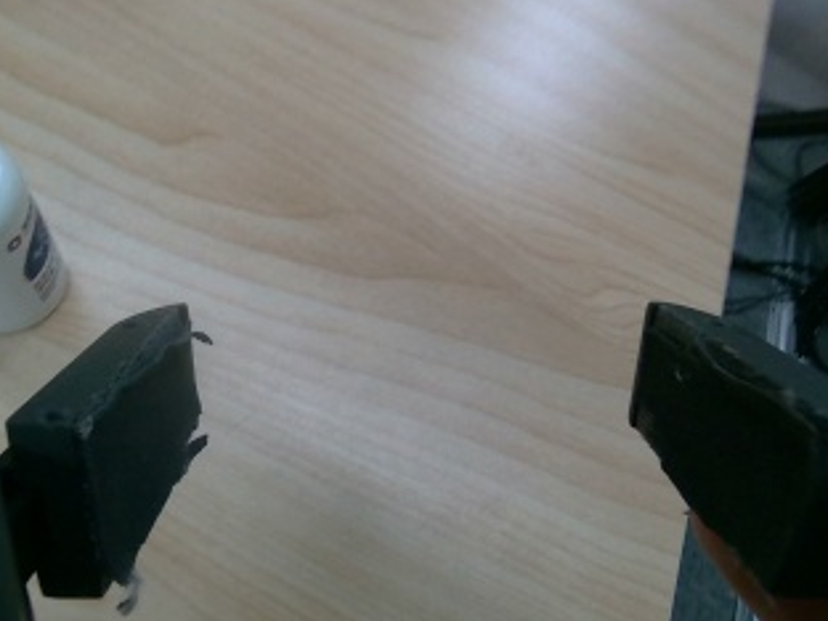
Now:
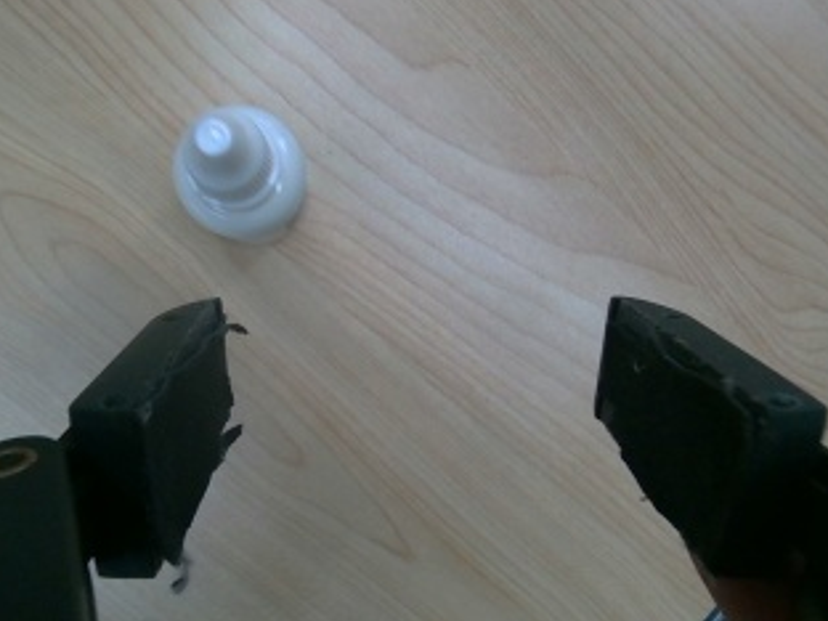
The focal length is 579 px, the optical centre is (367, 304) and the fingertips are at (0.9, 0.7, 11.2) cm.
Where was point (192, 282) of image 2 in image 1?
out of view
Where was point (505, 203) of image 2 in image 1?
[291, 245]
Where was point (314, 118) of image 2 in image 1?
[70, 200]
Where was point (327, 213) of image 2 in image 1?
[96, 288]
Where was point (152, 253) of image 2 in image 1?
out of view
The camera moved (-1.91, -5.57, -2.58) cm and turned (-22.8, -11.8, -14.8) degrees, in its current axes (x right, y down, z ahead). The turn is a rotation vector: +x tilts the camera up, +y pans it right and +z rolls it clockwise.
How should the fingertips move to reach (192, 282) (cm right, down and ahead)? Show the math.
Match in image 1: out of view, so can't triangulate
Estimated depth: about 18.0 cm
Right of the camera = (x - centre x) * depth / focal length = (192 - 367) * 18.0 / 579 = -5.4 cm
Down from the camera = (y - centre y) * depth / focal length = (282 - 304) * 18.0 / 579 = -0.7 cm
From the fingertips = (right, down, depth) - fingertips = (-5.4, -0.7, 18.0) - (0.9, 0.7, 11.2) = (-6.3, -1.4, 6.8) cm
Would closing now pinch that exact spot? no
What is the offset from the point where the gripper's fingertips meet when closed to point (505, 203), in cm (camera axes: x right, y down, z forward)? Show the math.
Match in image 1: (291, 245)
Lens distortion: small
Corrected for the turn = (291, 245) rotated by (22.8, 11.8, 14.8) degrees = (462, -14)
Disparity in y = -14 - 203 = -217 px
Pixels from centre = -14 - 304 = -318 px
Depth = (focal length * move down - pixels from centre * move ahead) / disparity = (579 * (-5.57) - (-318) * (-2.58)) / (-217) = (-3225.03 - 820.44) / (-217) = -4045.47 / (-217) = 18.6 cm
Right of the camera = (x - centre x) * depth / focal length = (505 - 367) * 18.6 / 579 = 4.4 cm
Down from the camera = (y - centre y) * depth / focal length = (203 - 304) * 18.6 / 579 = -3.2 cm
From the fingertips = (right, down, depth) - fingertips = (4.4, -3.2, 18.6) - (0.9, 0.7, 11.2) = (3.5, -3.9, 7.4) cm
Would closing now pinch that exact spot? no
